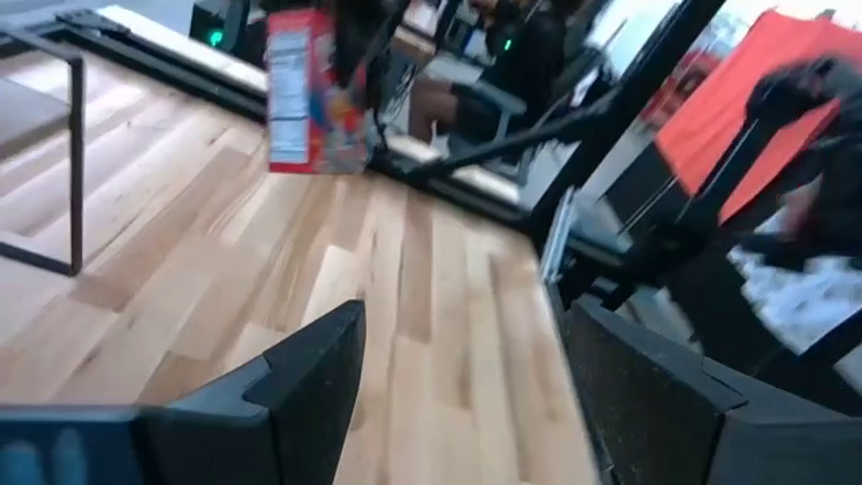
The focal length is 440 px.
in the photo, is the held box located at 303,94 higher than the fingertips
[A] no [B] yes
B
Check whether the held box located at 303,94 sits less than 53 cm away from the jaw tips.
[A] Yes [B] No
A
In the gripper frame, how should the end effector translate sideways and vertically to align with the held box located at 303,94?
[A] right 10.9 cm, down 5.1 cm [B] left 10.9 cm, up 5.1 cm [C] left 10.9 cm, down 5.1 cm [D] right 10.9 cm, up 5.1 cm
B
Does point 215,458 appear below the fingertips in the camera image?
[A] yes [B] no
A
